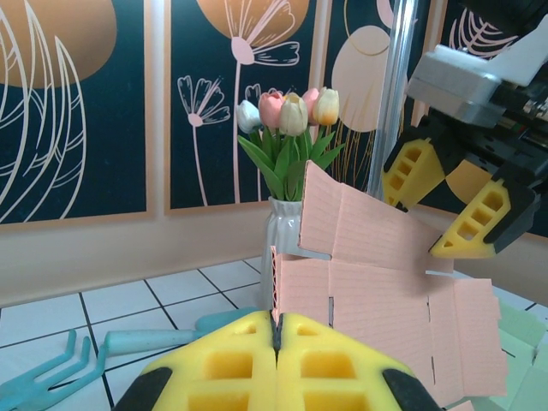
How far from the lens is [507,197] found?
0.647 feet

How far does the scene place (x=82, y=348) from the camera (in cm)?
40.7

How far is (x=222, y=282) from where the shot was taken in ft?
1.98

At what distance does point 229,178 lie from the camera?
0.69 metres

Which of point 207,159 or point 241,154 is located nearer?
point 207,159

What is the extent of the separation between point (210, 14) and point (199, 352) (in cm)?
64.0

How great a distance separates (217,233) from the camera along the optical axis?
0.70 m

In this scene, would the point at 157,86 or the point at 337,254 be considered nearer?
the point at 337,254

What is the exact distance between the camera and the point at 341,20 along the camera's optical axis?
0.76 metres

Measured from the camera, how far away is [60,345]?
1.357 ft

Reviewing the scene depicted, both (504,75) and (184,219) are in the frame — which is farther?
(184,219)

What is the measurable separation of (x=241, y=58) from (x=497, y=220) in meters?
0.56

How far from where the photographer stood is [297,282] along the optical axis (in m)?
0.14

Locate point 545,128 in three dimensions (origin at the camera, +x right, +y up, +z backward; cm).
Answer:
(15.6, 4.5, -19.2)

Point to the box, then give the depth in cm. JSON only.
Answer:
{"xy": [377, 299], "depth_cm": 19.7}

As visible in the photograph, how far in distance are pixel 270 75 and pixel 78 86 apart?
0.35 meters

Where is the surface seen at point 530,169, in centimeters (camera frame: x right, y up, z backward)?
(14.5, 2.2, -18.8)

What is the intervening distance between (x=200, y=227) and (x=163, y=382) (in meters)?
0.63
